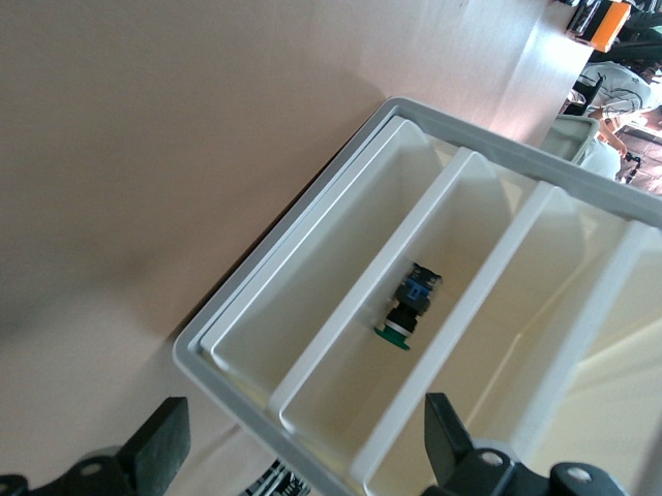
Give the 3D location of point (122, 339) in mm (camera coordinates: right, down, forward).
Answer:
(-128, 53, 241)

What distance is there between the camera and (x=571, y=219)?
12.49 inches

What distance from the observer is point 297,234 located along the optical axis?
0.987 ft

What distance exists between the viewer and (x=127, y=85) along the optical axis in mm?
166

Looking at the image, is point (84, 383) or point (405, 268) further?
point (405, 268)

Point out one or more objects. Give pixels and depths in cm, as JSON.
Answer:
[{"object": "small green-capped button", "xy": [409, 306], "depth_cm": 36.0}]

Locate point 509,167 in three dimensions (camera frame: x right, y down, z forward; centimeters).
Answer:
(13.7, -6.6, 31.2)

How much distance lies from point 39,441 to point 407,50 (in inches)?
14.71

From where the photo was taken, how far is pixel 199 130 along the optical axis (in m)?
0.207

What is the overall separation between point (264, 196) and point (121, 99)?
12.3cm

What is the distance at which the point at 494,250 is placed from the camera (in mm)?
273

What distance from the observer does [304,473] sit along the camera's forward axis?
23.3 centimetres

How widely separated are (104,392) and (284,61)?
233 mm

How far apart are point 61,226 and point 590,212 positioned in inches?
13.67

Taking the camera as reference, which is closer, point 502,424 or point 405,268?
point 502,424

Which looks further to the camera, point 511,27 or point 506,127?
point 506,127

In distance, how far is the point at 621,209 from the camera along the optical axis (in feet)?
0.975

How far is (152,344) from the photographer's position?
268 mm
